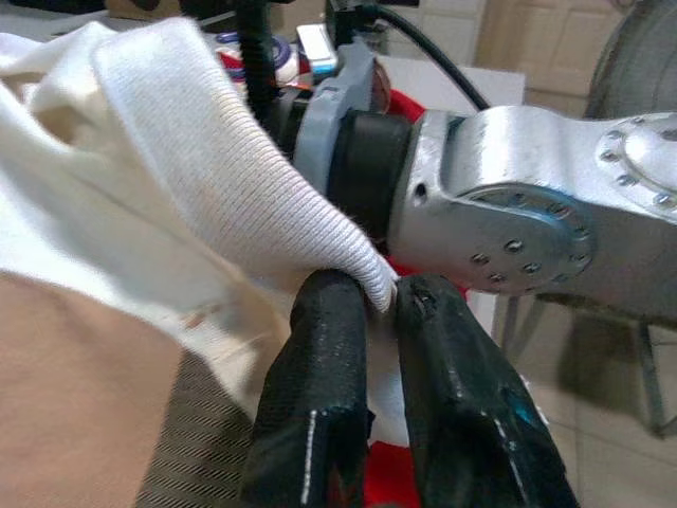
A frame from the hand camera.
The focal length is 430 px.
From the lens, pixel (656, 162) is about 132 millimeters away.
In camera coordinates, pixel (119, 272) has a depth of 130 millimeters.
From the viewpoint of this photo, pixel (445, 261) is 150 millimeters away.
From where the picture was taken, pixel (652, 374) is about 1068 millimeters away.
Looking through the camera, pixel (571, 269) is about 142 millimeters away.
